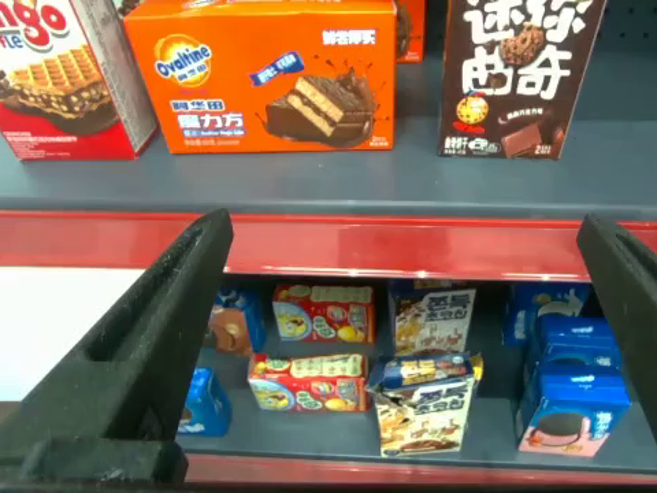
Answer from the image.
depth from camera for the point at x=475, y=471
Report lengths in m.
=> 0.534 meters
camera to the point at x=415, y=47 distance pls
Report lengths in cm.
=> 45.0 centimeters
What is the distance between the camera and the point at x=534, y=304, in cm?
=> 57.5 centimeters
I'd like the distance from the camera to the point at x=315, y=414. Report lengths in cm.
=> 61.9 centimeters
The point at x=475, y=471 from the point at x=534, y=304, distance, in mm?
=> 225 millimeters
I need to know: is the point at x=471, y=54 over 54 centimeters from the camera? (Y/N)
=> N
